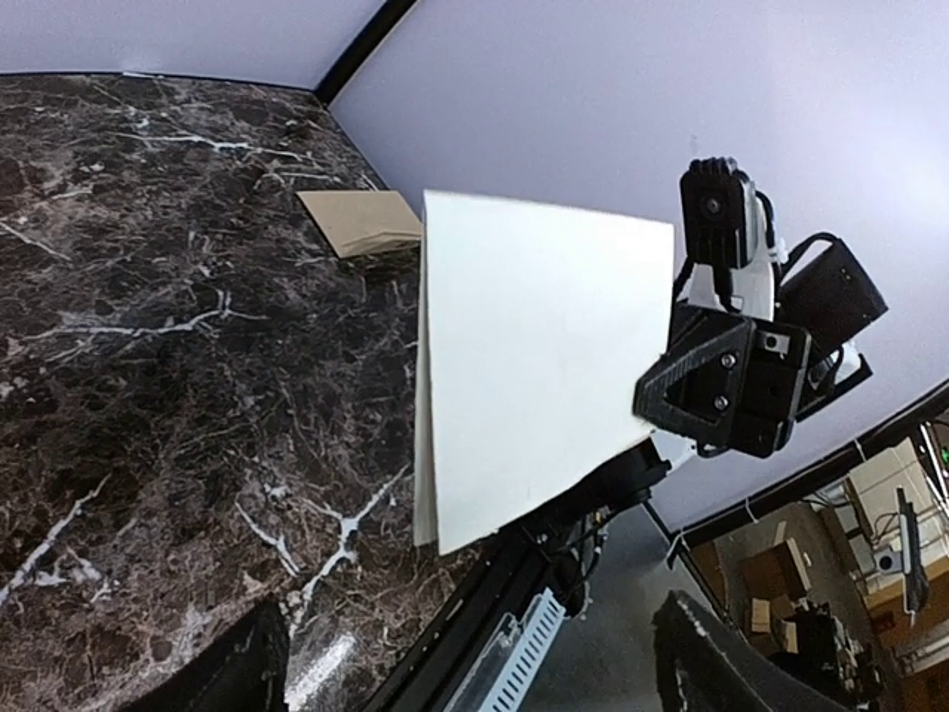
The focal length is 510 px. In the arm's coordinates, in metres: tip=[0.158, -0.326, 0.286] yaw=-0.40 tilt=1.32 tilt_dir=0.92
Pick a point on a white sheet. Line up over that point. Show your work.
White sheet: at (544, 304)
Spot straight below the gripper: (166, 682)
Gap right in the image ~ 0.008 m
Gap up in the image ~ 0.085 m
Image right, in the arm's axes = (cos(yaw), sin(yaw)) = (cos(-0.40), sin(-0.40)) = (0.921, -0.389)
Image up, in the arm's axes = (-sin(yaw), cos(yaw)) = (0.389, 0.921)
Move = gap right * image right + gap up * image up = 0.008 * (0.921, -0.389) + 0.085 * (0.389, 0.921) = (0.040, 0.075) m
Target = tip + move = (0.158, -0.326) + (0.040, 0.075) = (0.198, -0.251) m
Distance to move = sqrt(0.040**2 + 0.075**2) = 0.085 m
Lined up before moving (within 0.02 m)? 0.085 >= 0.02, so no
